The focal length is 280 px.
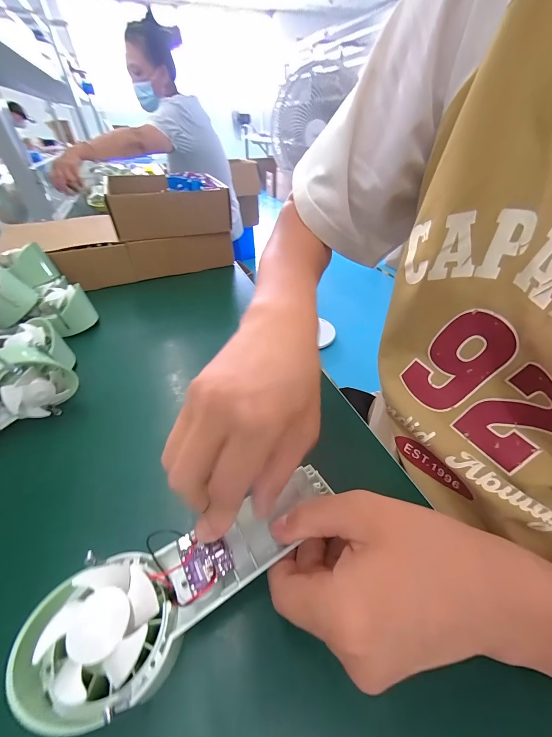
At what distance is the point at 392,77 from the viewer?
19.1 cm

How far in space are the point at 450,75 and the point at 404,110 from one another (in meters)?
0.029

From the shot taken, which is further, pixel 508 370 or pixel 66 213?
pixel 66 213

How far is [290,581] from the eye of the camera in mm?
150

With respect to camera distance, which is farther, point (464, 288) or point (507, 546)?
point (464, 288)

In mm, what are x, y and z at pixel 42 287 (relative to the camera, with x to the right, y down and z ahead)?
(-343, -119, 407)

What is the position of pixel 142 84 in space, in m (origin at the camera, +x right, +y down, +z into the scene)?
(-0.610, -1.302, 1.268)

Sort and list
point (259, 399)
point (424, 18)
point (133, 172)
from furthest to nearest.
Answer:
point (133, 172), point (424, 18), point (259, 399)

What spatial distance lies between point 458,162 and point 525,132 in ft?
0.102

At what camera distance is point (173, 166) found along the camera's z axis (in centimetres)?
143.1

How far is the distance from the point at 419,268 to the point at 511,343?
0.084 metres

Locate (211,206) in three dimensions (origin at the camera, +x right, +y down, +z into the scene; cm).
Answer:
(-11.7, -29.7, 50.8)

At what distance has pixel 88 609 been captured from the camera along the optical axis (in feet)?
0.433

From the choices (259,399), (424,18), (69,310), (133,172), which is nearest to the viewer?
(259,399)

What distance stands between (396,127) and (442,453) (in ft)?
0.796

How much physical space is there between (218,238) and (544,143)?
499 millimetres

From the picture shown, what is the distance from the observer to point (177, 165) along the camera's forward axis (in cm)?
144.6

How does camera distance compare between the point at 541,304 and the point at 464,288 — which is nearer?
the point at 541,304

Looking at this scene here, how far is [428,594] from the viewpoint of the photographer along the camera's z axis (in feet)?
0.399

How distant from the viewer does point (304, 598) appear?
137 mm

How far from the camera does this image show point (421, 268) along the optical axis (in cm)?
20.1

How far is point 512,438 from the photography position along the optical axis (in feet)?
0.684

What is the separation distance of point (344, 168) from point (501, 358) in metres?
0.198
